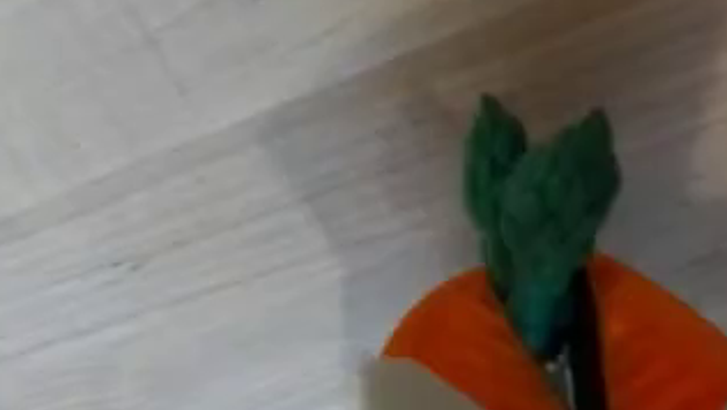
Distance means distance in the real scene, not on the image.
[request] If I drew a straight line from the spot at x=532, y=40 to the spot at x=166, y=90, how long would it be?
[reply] Best guess: 9.5 cm.
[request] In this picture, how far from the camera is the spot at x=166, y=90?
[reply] Around 22.3 cm.
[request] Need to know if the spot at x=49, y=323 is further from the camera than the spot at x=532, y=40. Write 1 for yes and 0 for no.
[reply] 1
